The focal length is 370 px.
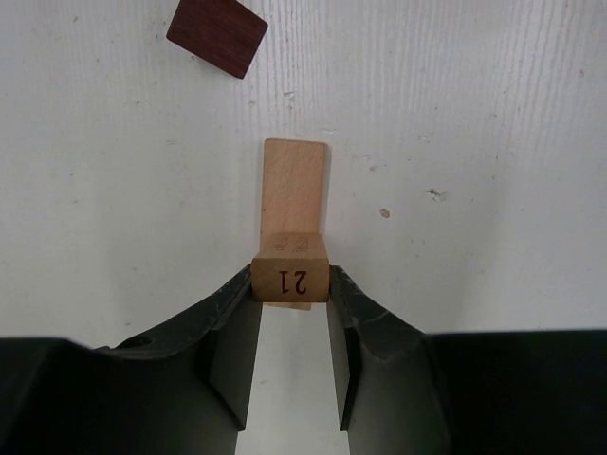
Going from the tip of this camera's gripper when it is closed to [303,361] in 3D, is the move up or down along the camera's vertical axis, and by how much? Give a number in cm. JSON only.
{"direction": "down", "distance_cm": 6.3}

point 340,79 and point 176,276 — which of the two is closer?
point 340,79

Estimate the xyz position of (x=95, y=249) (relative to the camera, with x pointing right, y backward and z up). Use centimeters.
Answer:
(-12.7, -22.1, -1.0)

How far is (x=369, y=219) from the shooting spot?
0.199 meters

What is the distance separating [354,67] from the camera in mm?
179

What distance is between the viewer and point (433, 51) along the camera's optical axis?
173mm

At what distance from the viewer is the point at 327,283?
12.6 cm

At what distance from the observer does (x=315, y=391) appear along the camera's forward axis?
233mm

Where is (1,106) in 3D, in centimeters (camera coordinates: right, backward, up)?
(-16.8, -20.3, 7.0)

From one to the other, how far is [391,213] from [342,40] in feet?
0.291

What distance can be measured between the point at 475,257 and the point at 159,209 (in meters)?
0.176

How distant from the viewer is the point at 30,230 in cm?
22.3

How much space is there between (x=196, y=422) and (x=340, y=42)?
17.0 cm

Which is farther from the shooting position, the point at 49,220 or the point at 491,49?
the point at 49,220

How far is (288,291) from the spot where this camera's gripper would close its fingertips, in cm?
2.4

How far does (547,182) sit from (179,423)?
0.640 ft

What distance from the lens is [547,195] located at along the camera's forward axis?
0.609 ft

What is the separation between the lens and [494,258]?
197 millimetres

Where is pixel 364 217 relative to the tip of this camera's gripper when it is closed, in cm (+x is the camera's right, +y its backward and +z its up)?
(3.7, -4.9, 2.4)

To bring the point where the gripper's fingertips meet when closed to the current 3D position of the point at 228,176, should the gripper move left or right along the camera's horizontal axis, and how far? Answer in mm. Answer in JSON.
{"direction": "left", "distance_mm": 36}

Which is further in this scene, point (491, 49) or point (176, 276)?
point (176, 276)

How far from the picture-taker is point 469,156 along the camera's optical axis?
184 millimetres

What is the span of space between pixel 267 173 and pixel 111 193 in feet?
0.315

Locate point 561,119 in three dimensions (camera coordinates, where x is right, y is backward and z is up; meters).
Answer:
(0.122, -0.175, 0.054)

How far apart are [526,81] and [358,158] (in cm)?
8.5

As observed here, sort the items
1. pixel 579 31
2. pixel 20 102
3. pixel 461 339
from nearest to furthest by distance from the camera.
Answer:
pixel 461 339 → pixel 579 31 → pixel 20 102

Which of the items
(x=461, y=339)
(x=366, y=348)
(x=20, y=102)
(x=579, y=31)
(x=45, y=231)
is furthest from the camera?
(x=45, y=231)
